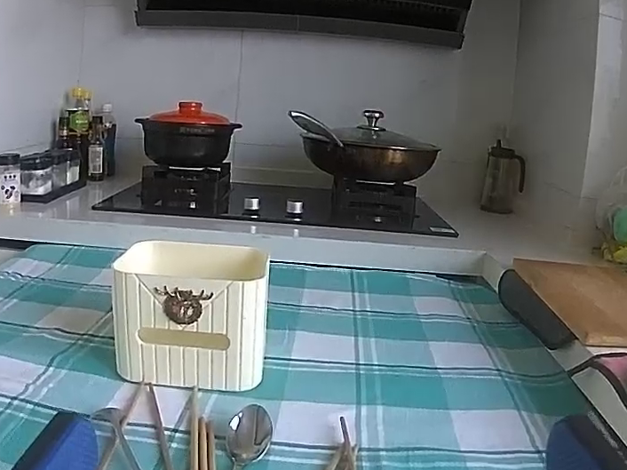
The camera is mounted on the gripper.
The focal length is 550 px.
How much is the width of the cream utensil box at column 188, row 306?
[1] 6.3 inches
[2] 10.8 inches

[1]

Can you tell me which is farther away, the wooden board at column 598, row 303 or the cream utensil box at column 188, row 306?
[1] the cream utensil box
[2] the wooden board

[2]

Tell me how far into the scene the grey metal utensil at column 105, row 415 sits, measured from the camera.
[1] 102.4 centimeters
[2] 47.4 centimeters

[2]

